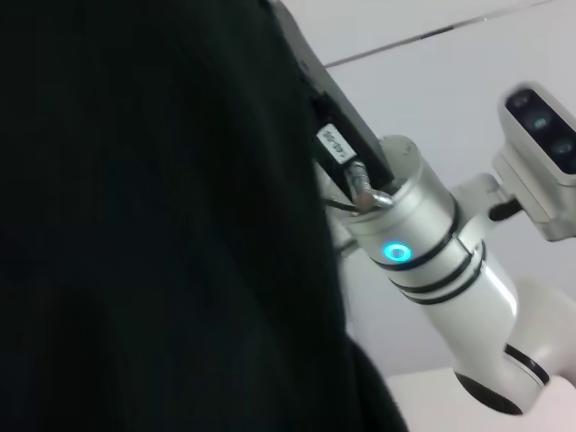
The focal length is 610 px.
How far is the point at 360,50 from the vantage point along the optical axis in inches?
27.40

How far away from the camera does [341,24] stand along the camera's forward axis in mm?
684

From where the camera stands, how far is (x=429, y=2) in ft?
2.164

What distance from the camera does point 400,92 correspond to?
0.721 meters

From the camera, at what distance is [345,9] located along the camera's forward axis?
2.217ft

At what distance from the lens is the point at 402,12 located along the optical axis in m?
0.669

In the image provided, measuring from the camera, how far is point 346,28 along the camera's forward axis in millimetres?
685

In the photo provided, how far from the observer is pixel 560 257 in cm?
86.5
